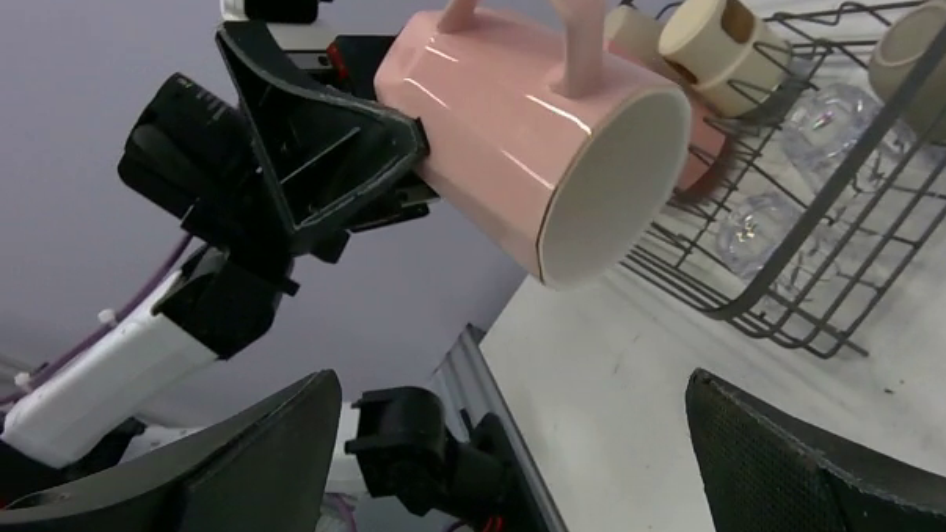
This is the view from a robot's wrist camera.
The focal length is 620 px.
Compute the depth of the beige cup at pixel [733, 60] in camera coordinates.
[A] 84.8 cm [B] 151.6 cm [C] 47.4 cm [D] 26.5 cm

[C] 47.4 cm

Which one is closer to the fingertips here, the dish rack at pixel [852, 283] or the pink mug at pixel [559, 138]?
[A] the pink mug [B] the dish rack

[A] the pink mug

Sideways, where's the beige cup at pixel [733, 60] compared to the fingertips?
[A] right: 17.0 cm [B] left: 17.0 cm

[A] right: 17.0 cm

